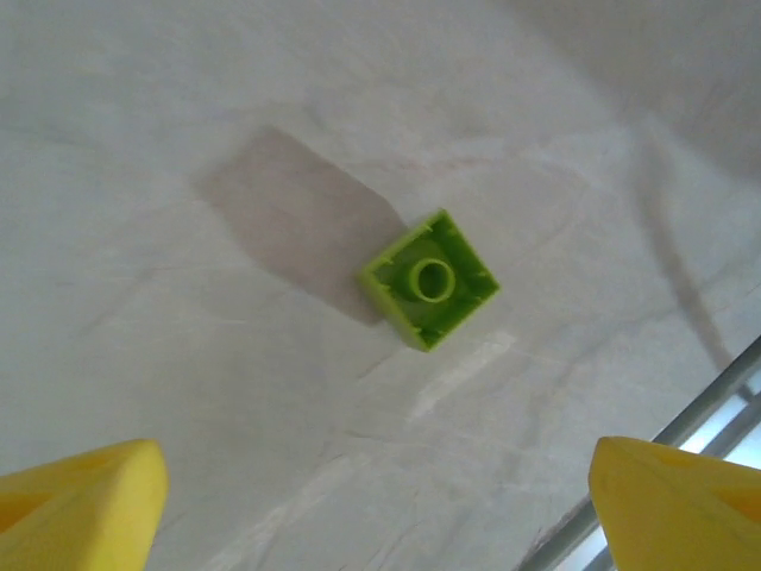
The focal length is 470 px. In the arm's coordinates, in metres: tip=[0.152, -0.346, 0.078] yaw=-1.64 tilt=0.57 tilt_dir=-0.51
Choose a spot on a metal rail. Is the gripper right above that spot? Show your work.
Metal rail: pixel (702, 411)
Going straight down, the gripper lands at: (326, 404)
Error right in the picture ≈ 0.155 m
Error up in the picture ≈ -0.012 m
Picture right, in the arm's axes = (cos(yaw), sin(yaw)) = (cos(-1.64), sin(-1.64)) = (-0.069, -0.998)
Picture up, in the arm's axes = (-sin(yaw), cos(yaw)) = (0.998, -0.069)
Move = error right × picture right + error up × picture up = 0.155 × (-0.069, -0.998) + (-0.012) × (0.998, -0.069) = (-0.023, -0.154) m
Target = tip + move = (0.152, -0.346) + (-0.023, -0.154) = (0.129, -0.500) m
Length of the move = √((-0.023)² + (-0.154)²) = 0.156 m
Lined up (within 0.02 m)? 0.156 ≥ 0.02, so no
